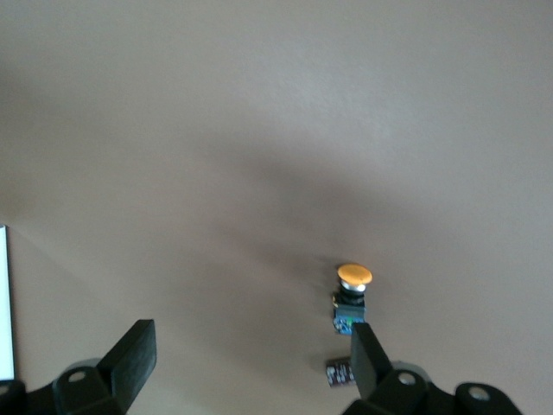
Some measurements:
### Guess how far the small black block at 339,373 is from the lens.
42.1 cm

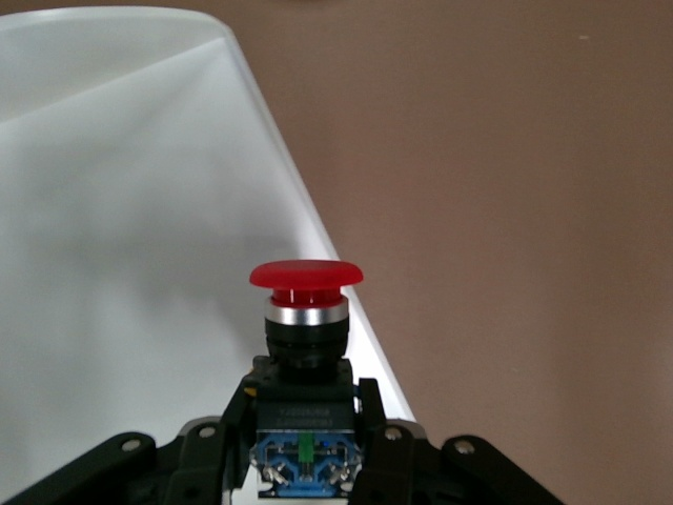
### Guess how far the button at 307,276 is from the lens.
14.1 cm

